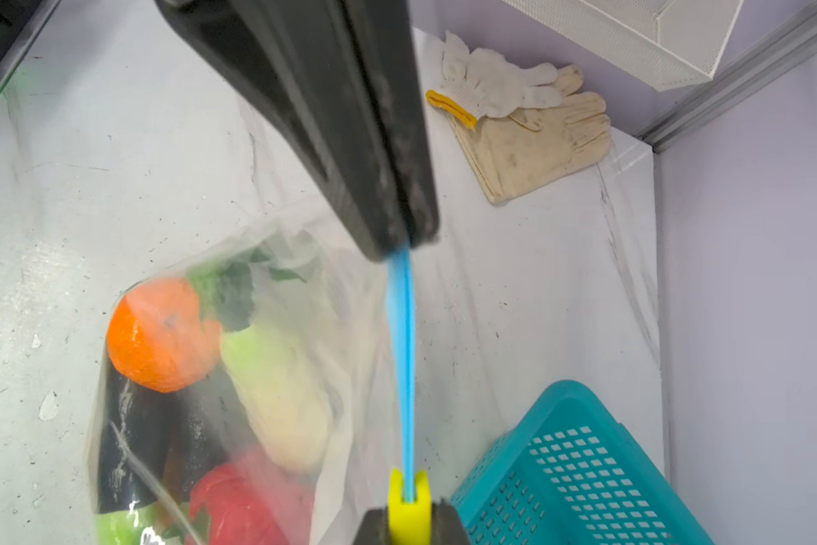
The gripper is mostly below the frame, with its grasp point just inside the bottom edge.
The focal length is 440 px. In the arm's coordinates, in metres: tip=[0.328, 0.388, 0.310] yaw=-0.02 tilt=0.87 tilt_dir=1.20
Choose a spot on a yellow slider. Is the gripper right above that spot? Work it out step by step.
Yellow slider: pixel (408, 510)
Where the gripper would land: (400, 529)
Offset right in the picture: about -0.003 m
Offset up in the picture: about 0.005 m
Picture right, in the arm's axes = (cos(yaw), sin(yaw)) = (cos(-0.02), sin(-0.02)) = (1.000, -0.020)
Picture up, in the arm's axes = (-sin(yaw), cos(yaw)) = (0.020, 1.000)
Move = offset right * picture right + offset up * picture up = -0.003 * (1.000, -0.020) + 0.005 * (0.020, 1.000) = (-0.003, 0.005) m
Goal = tip + move = (0.328, 0.388) + (-0.003, 0.005) = (0.325, 0.393) m
Distance to move = sqrt((-0.003)^2 + 0.005^2) = 0.006 m
Lined up (within 0.02 m)? 0.006 < 0.02, so yes
